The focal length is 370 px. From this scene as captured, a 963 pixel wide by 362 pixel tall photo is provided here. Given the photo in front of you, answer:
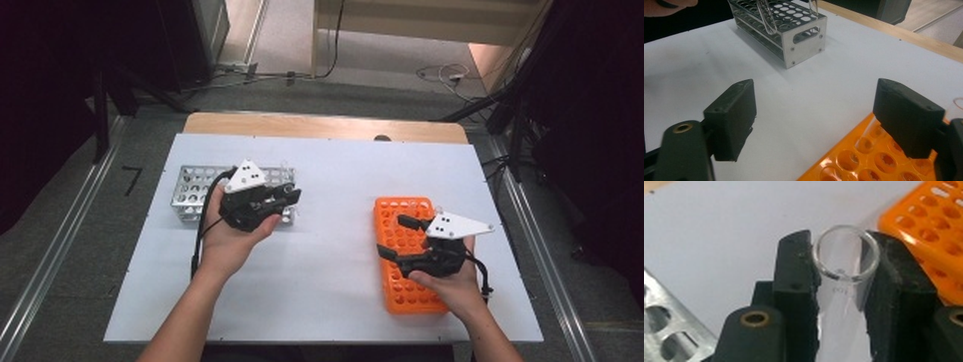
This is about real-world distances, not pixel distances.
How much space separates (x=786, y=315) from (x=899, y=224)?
264 mm

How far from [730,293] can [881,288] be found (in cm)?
22.9

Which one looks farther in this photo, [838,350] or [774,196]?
[774,196]

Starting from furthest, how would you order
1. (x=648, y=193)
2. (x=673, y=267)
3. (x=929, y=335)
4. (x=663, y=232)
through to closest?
(x=648, y=193) > (x=663, y=232) > (x=673, y=267) > (x=929, y=335)

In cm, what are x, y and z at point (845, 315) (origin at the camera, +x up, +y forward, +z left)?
(-1.2, 9.8, -1.1)

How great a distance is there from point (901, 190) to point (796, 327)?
0.384 m

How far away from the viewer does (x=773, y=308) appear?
0.081 metres

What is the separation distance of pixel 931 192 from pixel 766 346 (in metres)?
0.321

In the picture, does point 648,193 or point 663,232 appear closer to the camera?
point 663,232

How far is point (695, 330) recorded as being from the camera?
0.638 ft

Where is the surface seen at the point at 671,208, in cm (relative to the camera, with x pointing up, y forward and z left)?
(6.4, 37.0, 13.4)

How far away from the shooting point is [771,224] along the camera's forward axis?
0.369 m

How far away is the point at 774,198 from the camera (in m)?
0.398

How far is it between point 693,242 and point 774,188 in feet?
0.391

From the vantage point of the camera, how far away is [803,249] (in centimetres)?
10.2

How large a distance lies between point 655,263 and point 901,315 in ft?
0.923

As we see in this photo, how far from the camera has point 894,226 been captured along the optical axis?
31.0 cm

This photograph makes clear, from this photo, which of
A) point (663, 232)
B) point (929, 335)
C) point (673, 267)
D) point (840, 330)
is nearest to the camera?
point (929, 335)

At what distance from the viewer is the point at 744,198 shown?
0.393 meters

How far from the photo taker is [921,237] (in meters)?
0.304

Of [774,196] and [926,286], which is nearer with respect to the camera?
[926,286]

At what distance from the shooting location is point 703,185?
1.320 feet

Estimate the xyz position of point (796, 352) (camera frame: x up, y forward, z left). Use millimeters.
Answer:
(-19, 87, 2)
